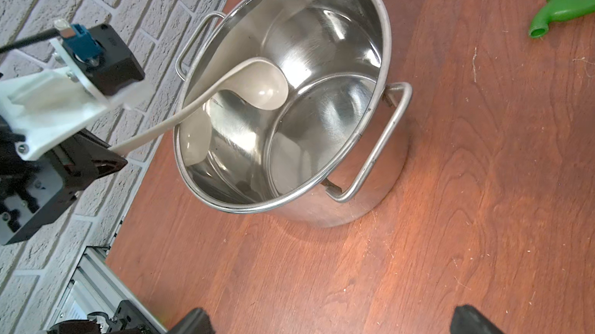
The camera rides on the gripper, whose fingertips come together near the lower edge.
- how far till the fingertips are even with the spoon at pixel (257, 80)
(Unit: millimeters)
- Roughly 330 millimeters.
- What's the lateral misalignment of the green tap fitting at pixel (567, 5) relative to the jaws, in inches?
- Looks like 11.1 inches to the right.
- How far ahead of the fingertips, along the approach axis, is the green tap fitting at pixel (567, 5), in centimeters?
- 30.7 centimeters.
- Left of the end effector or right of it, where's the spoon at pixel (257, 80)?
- Easy: left.
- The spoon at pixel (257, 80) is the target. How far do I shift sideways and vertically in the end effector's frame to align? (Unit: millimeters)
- It's 114 millimeters to the left and 34 millimeters up in the gripper's frame.
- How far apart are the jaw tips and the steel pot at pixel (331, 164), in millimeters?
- It measures 143 millimeters.
